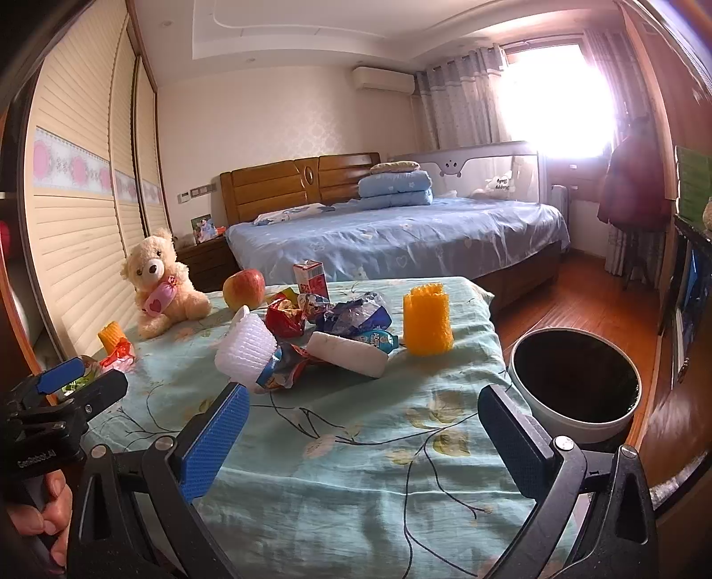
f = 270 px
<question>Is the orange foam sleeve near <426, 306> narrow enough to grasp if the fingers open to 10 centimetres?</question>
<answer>Yes</answer>
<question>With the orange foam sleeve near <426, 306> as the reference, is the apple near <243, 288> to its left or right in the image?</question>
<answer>Left</answer>
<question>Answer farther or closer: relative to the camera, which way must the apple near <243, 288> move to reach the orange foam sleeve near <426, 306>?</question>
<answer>Closer</answer>
